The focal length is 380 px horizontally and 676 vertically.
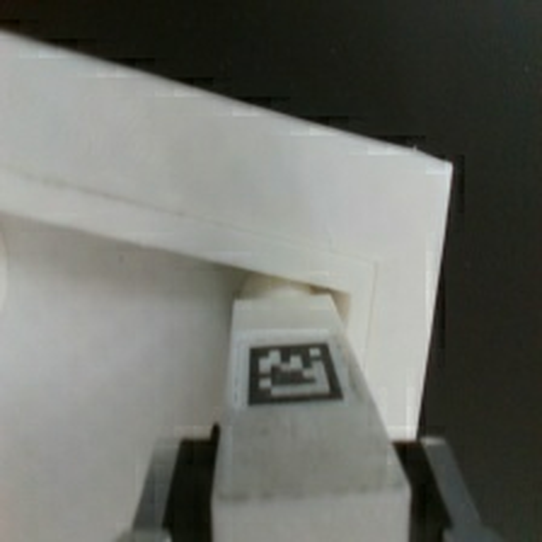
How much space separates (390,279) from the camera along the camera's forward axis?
12.0cm

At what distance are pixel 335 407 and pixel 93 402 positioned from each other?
111 mm

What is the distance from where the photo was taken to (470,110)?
0.143m

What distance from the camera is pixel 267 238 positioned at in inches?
4.57

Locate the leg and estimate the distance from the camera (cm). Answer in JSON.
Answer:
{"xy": [298, 412], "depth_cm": 7.4}

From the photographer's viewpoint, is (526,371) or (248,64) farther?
(526,371)

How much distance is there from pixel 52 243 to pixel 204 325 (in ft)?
0.186

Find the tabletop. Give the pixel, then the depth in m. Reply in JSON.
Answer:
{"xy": [356, 68], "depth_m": 0.138}

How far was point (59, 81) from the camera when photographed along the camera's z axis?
0.107 m

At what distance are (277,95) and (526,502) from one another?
0.148 metres

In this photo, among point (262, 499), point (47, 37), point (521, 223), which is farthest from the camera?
point (521, 223)

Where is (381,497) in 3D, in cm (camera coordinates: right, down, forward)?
(1.7, 2.1, 6.2)

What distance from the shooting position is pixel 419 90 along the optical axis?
141 millimetres

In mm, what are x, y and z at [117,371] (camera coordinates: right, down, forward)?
(-61, 23, 147)

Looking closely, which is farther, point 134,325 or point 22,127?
point 134,325

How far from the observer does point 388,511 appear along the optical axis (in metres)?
0.063

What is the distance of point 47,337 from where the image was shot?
0.471ft

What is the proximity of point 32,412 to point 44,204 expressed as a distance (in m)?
0.061

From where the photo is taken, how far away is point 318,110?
0.457 ft
